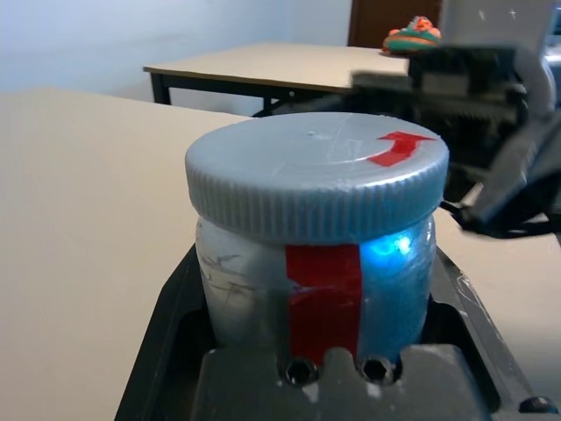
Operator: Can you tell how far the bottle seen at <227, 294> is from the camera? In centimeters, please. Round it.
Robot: 7 centimeters
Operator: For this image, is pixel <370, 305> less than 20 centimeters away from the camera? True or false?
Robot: True
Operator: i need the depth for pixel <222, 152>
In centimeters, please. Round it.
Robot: 8 centimeters
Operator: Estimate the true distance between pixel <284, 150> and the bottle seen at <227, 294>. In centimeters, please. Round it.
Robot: 3 centimeters
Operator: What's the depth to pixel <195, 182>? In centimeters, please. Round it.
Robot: 7 centimeters
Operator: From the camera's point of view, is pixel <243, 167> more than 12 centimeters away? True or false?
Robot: False
